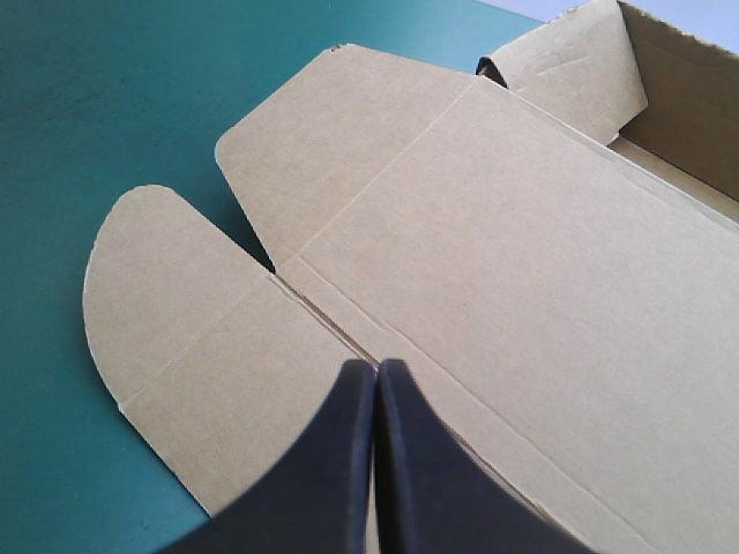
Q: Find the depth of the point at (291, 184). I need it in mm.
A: It's about 335 millimetres away.
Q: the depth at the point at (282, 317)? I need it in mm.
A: The camera is 294 millimetres from the point at (282, 317).
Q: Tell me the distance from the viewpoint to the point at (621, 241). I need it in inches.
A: Looks like 11.8 inches.
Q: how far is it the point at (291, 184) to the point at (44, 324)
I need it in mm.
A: It's about 150 millimetres.
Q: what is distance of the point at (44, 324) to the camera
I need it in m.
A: Depth: 0.300 metres.
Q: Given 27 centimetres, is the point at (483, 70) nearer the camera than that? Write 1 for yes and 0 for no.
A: 0
